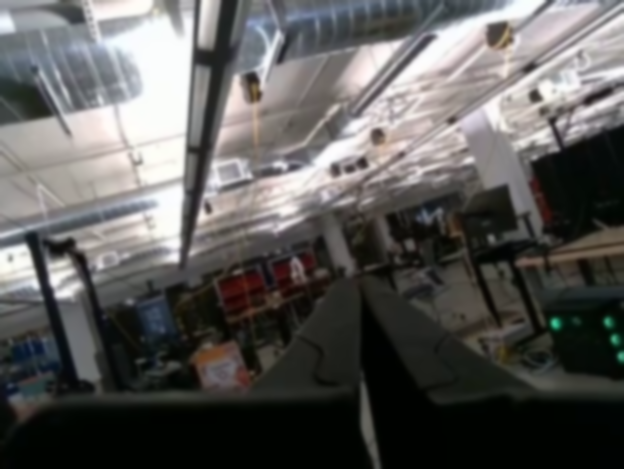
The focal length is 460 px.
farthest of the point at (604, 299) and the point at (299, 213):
The point at (299, 213).
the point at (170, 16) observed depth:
7 feet.
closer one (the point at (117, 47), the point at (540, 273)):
The point at (117, 47).
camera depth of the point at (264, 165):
18 feet.
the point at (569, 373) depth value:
11 feet.
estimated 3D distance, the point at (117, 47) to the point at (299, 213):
11 feet.
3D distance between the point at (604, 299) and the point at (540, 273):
2 feet.
